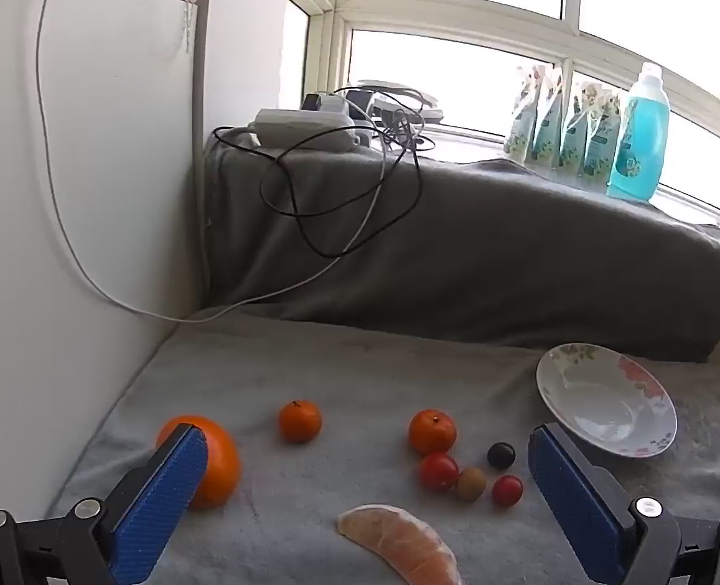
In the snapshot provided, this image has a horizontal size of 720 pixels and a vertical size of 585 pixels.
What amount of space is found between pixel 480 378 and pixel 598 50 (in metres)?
1.129

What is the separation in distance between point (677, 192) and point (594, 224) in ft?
3.594

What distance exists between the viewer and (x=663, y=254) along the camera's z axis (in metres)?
0.391

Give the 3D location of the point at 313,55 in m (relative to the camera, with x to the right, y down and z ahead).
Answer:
(-0.136, -0.683, 0.941)

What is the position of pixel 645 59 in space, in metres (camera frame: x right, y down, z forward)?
(0.924, -0.791, 0.817)

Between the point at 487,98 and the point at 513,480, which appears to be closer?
the point at 513,480

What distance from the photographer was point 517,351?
1.425ft

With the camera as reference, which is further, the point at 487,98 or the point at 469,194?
the point at 487,98

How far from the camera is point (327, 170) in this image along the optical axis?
0.411m

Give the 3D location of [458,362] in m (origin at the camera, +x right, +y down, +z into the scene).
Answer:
(0.109, 0.077, 0.410)

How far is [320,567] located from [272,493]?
0.233ft

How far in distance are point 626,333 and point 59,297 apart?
2.142 ft

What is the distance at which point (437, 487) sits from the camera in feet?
0.845

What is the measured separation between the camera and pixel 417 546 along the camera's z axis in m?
0.205

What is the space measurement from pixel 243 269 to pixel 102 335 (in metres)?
0.213

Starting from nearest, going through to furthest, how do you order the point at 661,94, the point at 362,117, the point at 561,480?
the point at 561,480, the point at 362,117, the point at 661,94

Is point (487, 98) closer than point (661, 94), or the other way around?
point (661, 94)

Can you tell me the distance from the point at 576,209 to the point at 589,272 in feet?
0.280

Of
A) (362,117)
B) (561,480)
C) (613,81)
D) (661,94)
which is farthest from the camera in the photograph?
(613,81)

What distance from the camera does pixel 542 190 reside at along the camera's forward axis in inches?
15.53

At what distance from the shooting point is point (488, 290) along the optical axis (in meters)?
0.449

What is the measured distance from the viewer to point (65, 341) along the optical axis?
24.1 centimetres

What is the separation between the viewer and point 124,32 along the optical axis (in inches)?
9.14
